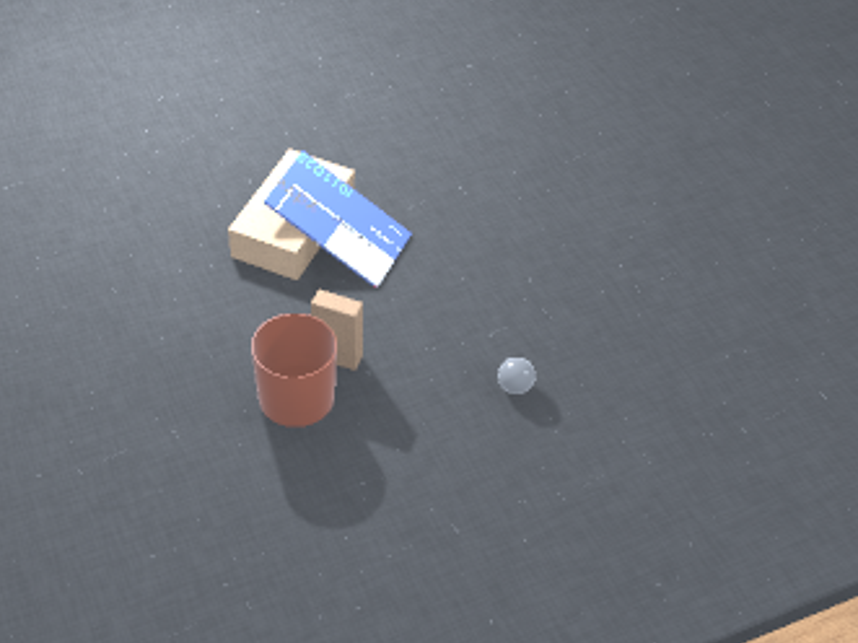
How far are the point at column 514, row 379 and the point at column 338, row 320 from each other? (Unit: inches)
6 inches.
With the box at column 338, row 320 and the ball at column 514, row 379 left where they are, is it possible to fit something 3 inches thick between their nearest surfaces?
Yep.
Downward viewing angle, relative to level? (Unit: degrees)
48 deg.
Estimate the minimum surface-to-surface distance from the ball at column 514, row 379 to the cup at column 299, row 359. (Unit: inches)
5 inches.
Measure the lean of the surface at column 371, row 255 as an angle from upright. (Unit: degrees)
63 deg.
